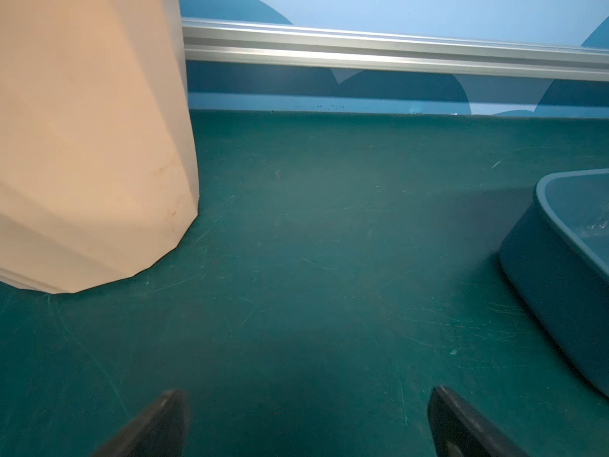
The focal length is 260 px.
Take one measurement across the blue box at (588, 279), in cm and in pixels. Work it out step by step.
True size ~ 15.0 cm
Endpoints: (588, 170), (588, 381)
Apparent size = 381 - 170 = 211 px
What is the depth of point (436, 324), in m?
0.181
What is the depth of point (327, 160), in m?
0.290
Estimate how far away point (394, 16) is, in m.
0.314
